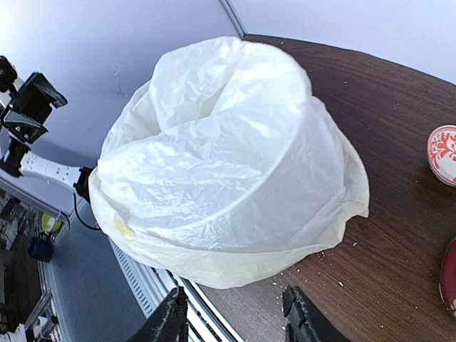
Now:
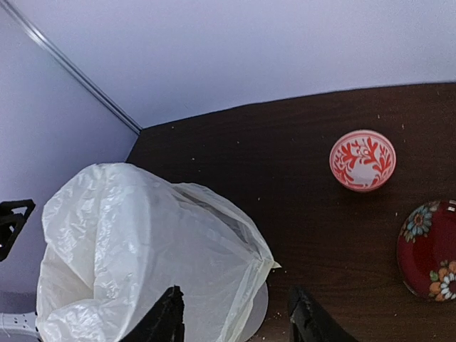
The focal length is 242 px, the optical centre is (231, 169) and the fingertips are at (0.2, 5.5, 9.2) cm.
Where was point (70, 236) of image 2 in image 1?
[180, 94]
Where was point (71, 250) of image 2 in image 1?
[175, 107]
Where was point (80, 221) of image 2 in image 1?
[199, 83]
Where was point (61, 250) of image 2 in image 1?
[162, 104]
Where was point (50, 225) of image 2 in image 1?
[162, 75]
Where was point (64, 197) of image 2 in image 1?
[190, 54]
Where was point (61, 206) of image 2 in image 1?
[184, 61]
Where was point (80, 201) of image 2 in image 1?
[207, 65]
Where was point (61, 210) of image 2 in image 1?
[181, 65]
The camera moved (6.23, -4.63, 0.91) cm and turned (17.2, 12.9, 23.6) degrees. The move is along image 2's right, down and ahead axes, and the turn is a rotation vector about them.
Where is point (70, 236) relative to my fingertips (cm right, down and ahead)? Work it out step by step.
Same point in image 1: (180, 94)
Lens distortion: too large to triangulate
Depth ≈ 23.1 cm
Right of the camera ≈ -18.8 cm
Down from the camera ≈ 7.9 cm
Offset = (right, down, depth) − fingertips = (-18.8, 7.9, 23.1) − (0.2, 5.5, 9.2) = (-19.0, 2.4, 13.9) cm
Is that point where the fingertips would close? no
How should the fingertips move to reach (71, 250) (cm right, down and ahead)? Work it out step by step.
Same point in image 1: (175, 107)
Lens distortion: too large to triangulate
Depth ≈ 22.7 cm
Right of the camera ≈ -18.5 cm
Down from the camera ≈ 9.4 cm
Offset = (right, down, depth) − fingertips = (-18.5, 9.4, 22.7) − (0.2, 5.5, 9.2) = (-18.7, 3.9, 13.5) cm
Is that point where the fingertips would close? no
